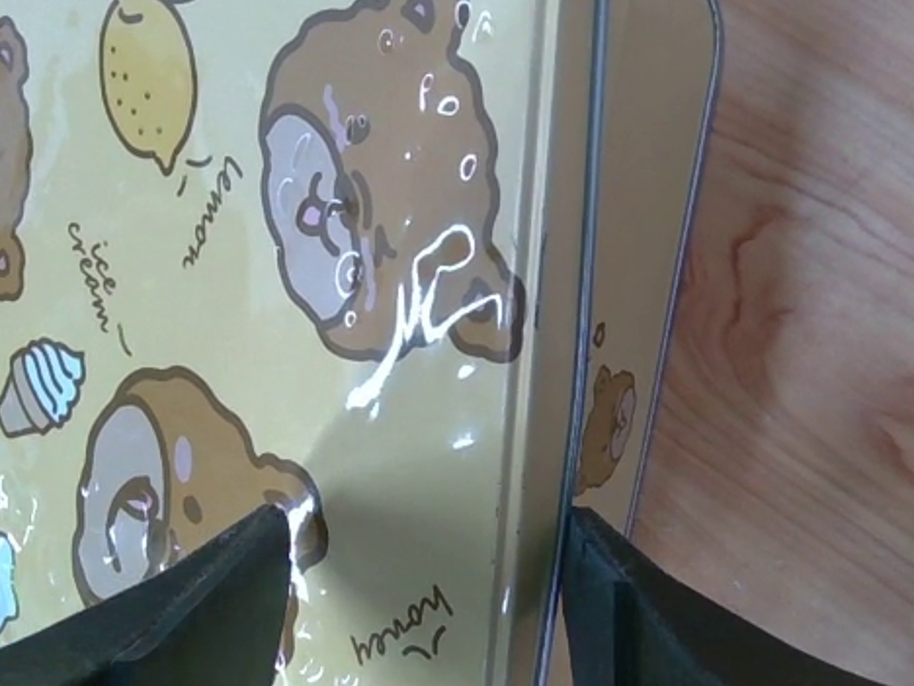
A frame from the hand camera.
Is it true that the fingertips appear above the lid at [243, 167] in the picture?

No

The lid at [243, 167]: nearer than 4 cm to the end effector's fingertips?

No

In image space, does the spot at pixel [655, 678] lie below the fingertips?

Yes

